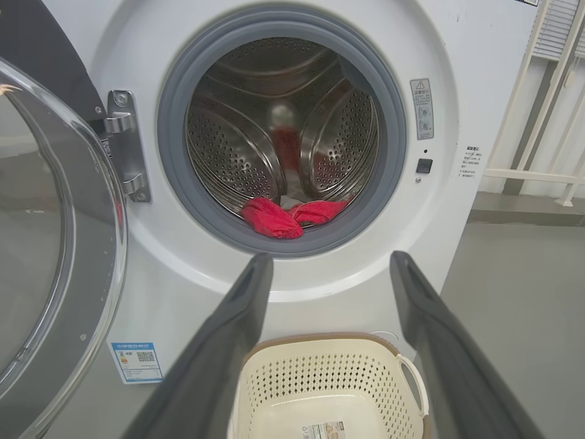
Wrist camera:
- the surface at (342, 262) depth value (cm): 51
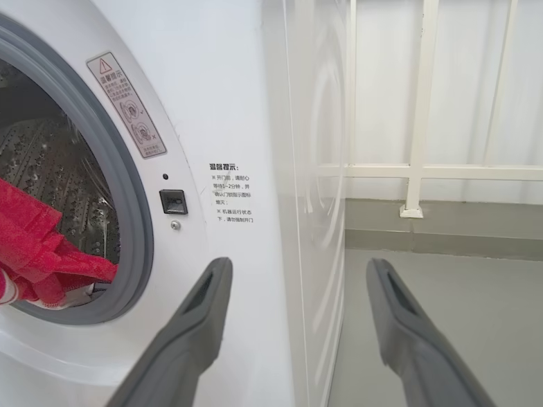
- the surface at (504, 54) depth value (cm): 98
